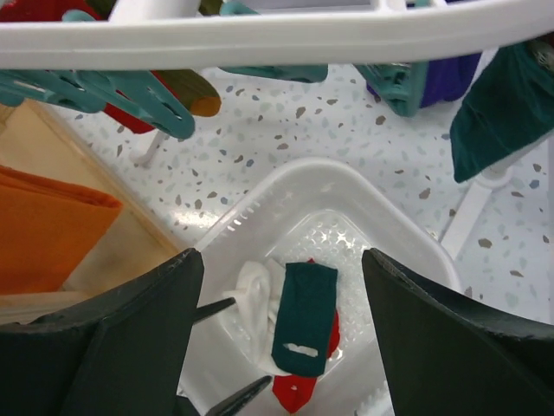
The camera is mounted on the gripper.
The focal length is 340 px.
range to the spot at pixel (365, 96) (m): 0.596
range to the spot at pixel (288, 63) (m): 0.106
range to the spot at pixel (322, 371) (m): 0.478
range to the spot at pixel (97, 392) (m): 0.069
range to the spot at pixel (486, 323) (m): 0.067
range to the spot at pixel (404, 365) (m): 0.099
